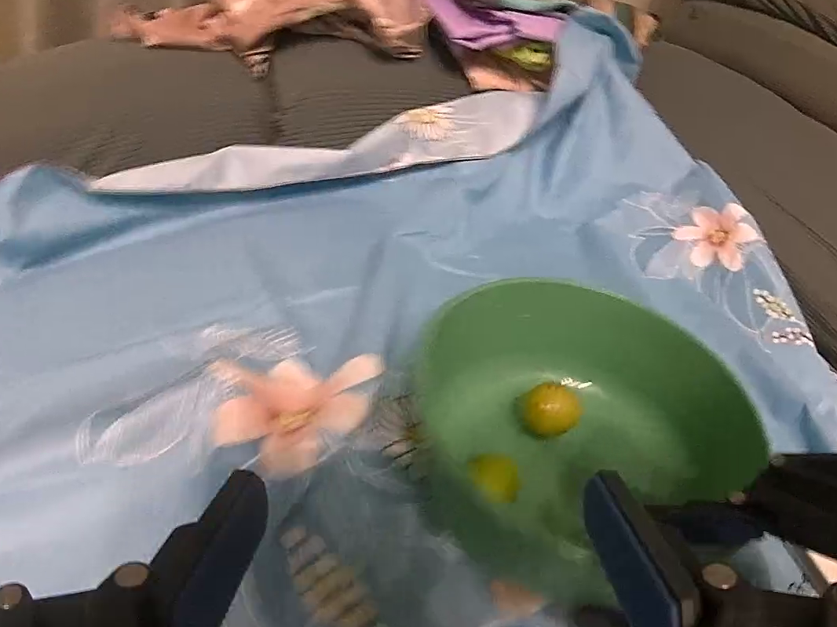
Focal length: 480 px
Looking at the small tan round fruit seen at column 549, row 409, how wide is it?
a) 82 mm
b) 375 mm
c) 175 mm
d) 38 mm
d
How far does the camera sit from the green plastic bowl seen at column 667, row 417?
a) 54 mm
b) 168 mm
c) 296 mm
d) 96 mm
c
